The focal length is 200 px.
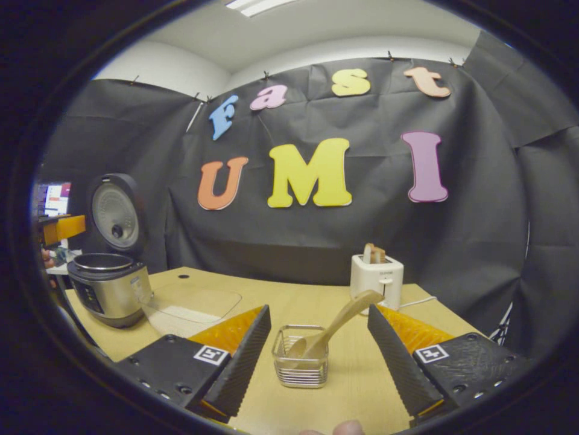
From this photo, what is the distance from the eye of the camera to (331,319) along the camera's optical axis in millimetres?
447

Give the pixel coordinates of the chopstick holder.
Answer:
[300,356]

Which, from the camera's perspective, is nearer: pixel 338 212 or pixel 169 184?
pixel 338 212

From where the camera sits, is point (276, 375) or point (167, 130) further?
point (167, 130)

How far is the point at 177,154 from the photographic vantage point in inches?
48.54

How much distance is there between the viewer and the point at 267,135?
944 mm

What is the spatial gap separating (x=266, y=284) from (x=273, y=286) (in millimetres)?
34

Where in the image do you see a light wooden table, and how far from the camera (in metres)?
[348, 368], 0.234 metres

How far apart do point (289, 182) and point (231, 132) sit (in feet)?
2.013

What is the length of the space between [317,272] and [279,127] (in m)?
0.797

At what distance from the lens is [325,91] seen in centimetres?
83.5

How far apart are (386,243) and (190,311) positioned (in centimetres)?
70.3

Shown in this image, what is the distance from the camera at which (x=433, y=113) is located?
579 millimetres

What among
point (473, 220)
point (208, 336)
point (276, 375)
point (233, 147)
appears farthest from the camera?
point (233, 147)

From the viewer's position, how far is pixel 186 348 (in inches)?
2.56

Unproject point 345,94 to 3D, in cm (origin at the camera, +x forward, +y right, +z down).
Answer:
(78.1, 24.6, -69.8)

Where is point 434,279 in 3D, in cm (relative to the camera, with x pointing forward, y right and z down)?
(56.5, 53.8, 25.3)

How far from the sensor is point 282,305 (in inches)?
22.03

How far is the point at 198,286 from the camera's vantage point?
0.705m
